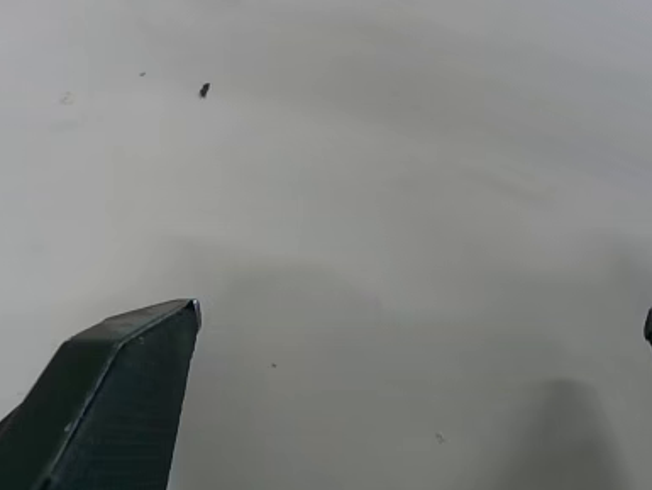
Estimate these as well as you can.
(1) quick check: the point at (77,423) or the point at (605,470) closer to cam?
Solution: point at (77,423)
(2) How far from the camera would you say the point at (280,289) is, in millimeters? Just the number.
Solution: 117
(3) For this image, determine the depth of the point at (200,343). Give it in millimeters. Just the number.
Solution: 110
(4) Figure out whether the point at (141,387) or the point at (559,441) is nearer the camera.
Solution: point at (141,387)
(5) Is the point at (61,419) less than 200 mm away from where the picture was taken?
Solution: yes
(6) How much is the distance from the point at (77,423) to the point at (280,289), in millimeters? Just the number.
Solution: 55
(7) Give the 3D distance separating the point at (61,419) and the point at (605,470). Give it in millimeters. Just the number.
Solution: 77
